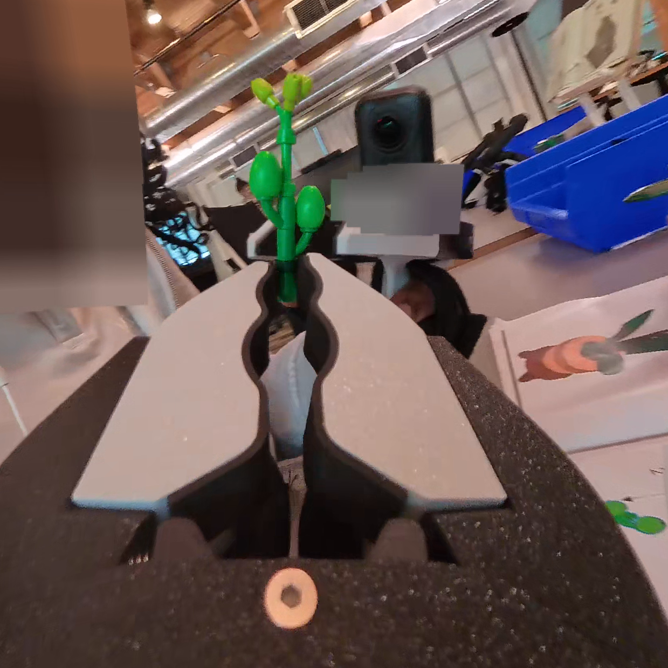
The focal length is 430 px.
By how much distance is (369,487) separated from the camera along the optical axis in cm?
6.9

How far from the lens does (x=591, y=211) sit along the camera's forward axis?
47.2 centimetres

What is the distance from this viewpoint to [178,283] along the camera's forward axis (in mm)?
402

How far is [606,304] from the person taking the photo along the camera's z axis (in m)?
0.381

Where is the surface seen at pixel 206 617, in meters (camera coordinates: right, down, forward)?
(-0.014, 0.031, 0.049)

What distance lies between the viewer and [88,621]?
0.048 metres

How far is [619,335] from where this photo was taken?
1.090ft

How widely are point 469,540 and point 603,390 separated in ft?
0.861

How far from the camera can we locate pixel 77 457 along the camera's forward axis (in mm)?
67

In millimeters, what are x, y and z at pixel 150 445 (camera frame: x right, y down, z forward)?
(-30, 18, 70)

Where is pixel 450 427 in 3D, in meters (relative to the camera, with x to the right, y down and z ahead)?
(0.019, 0.015, 0.078)

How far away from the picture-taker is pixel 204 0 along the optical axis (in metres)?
4.001

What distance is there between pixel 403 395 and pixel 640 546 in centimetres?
16.5

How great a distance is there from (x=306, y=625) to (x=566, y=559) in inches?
1.39

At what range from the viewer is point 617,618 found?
58 millimetres
